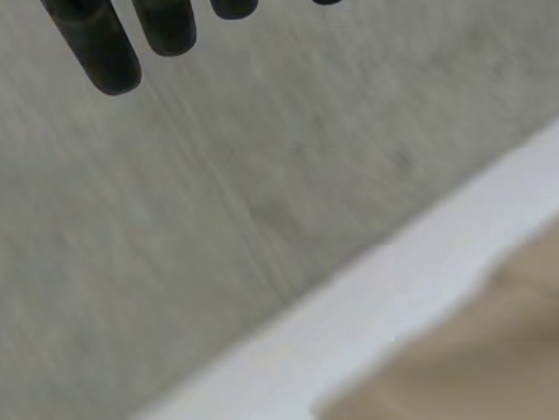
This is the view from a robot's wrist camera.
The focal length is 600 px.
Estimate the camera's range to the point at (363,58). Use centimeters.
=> around 71.4 centimeters
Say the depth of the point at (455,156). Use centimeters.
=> around 75.2 centimeters
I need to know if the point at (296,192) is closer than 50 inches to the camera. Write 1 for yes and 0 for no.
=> 1
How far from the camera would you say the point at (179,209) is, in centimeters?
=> around 64.2 centimeters
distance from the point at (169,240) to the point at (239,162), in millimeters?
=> around 113 millimeters
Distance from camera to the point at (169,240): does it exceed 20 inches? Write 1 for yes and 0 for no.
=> 1
